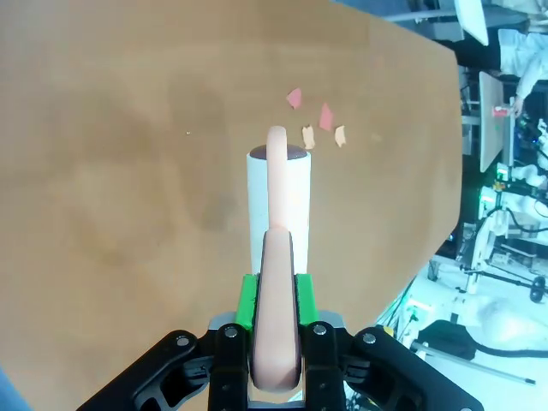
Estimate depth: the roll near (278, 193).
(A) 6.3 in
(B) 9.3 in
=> (A)
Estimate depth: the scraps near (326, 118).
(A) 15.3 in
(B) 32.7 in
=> (A)
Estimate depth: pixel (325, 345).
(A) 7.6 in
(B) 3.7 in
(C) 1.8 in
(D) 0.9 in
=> (B)
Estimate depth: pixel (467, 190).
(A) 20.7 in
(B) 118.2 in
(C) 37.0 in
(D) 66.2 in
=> (D)
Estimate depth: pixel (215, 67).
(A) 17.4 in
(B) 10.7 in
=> (B)
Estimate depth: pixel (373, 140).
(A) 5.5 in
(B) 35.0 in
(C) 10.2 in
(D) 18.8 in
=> (D)
